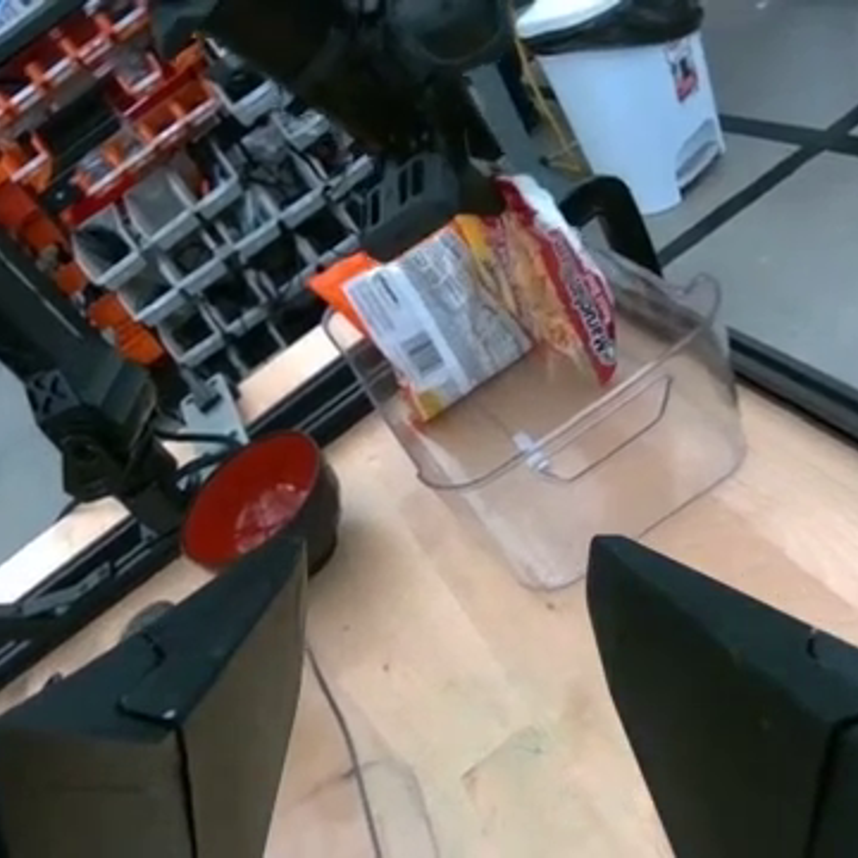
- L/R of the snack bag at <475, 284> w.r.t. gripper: right
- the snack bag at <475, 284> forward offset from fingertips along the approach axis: 42.1cm
